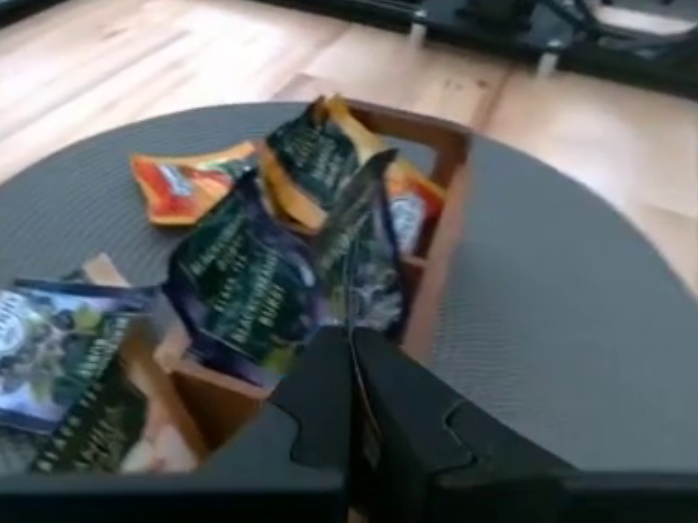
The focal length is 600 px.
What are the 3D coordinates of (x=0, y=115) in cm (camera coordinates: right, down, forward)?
(-22.6, -9.5, 36.9)

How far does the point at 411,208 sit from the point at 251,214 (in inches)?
3.20

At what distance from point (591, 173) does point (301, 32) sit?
267 mm

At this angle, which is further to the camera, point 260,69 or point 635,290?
point 260,69

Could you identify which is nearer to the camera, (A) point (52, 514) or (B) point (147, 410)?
(A) point (52, 514)

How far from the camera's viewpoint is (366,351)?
0.303 feet

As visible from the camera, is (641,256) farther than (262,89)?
No

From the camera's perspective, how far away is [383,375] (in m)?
0.084

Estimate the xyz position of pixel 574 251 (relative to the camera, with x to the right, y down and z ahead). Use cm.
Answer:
(11.5, -0.5, 32.0)

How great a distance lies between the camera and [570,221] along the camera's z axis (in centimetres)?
33.9

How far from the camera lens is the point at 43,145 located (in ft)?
1.143

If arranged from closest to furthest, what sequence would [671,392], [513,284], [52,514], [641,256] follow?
[52,514] → [671,392] → [513,284] → [641,256]

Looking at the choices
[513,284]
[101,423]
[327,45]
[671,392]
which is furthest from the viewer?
[327,45]

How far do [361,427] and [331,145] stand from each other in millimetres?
188

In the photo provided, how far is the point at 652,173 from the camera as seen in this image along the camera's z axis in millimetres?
390

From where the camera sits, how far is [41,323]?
0.226 meters

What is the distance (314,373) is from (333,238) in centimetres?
10.3

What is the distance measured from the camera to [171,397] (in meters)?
0.172

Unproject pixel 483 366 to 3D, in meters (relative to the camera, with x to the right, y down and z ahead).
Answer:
(0.055, 0.044, 0.257)

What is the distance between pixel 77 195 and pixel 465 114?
0.261 meters

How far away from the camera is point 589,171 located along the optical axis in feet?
1.261

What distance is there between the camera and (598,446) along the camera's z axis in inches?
9.24

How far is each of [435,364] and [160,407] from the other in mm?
126
